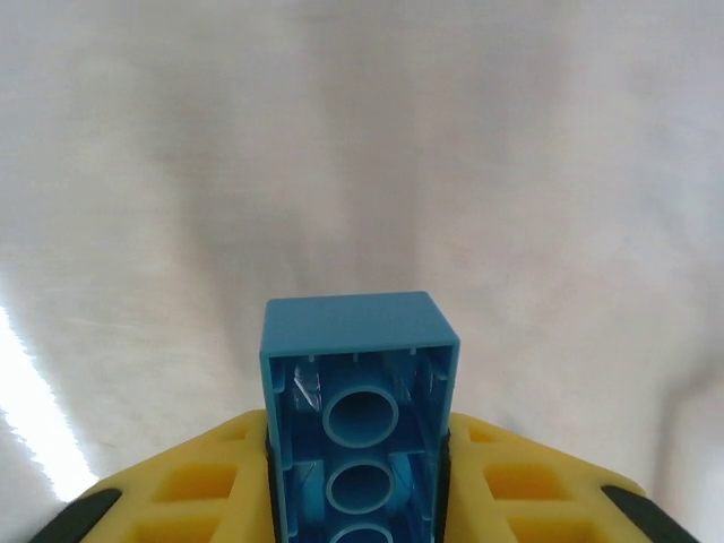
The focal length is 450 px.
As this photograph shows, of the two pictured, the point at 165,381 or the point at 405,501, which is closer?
the point at 405,501

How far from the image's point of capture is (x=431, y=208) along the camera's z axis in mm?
138

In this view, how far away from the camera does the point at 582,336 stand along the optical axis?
183 mm

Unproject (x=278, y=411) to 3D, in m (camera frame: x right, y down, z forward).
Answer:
(-0.013, 0.023, 0.075)

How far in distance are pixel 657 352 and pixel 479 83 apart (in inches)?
6.32

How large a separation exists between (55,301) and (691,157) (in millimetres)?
225

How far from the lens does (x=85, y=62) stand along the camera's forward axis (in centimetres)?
9.5

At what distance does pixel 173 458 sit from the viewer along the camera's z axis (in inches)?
2.75

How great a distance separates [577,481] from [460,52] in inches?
4.44

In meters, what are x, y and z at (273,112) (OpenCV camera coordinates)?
(-0.021, -0.041, 0.112)

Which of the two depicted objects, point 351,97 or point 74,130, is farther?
point 351,97

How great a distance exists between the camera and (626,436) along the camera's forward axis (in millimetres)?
219

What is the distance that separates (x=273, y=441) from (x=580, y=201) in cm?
14.1

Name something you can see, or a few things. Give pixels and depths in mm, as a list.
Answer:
- blue brick [362,375]: 77 mm

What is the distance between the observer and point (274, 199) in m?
0.119

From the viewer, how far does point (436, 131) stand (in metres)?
0.131

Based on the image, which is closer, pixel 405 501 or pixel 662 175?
pixel 405 501

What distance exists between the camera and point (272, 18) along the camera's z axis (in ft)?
0.348
